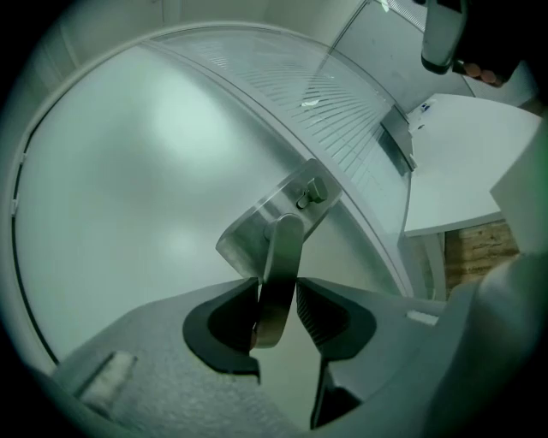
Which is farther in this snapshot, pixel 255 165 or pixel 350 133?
pixel 350 133

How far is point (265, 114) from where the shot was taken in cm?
20.5

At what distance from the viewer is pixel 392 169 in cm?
37.3

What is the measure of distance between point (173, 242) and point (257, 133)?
228 millimetres

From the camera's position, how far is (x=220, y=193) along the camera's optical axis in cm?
17.4

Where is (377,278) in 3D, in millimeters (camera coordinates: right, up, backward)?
(248, -150, -250)

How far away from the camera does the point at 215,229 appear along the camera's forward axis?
16.2 cm

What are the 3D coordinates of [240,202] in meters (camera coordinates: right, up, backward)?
(-0.050, 0.021, -0.181)

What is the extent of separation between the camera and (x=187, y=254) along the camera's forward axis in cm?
14.5

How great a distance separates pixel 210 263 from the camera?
0.498ft

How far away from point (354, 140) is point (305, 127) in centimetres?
18.2

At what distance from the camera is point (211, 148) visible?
18.2 centimetres

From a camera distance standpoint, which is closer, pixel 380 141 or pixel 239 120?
pixel 239 120

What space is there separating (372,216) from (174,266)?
13.83 inches

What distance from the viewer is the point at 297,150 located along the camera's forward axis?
0.21 metres

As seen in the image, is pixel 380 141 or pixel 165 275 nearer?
pixel 165 275

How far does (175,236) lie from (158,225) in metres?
0.03
